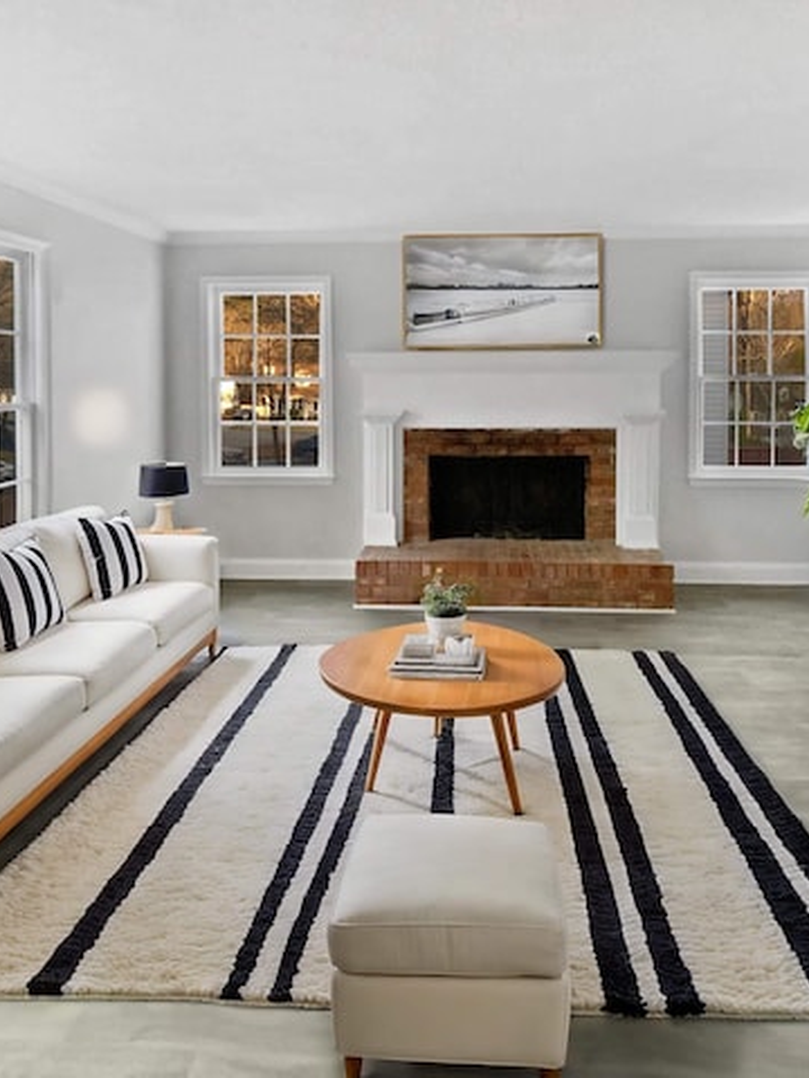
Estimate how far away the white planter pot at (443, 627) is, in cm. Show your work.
Edge pixels: (424, 620), (467, 620)
True span ≈ 17.5 cm
Span in the image = 467 − 424 = 43 px
Focal length ≈ 1150 px
Depth = focal length × true span / span in the image = 1150 × 17.5 / 43 = 468.0 cm
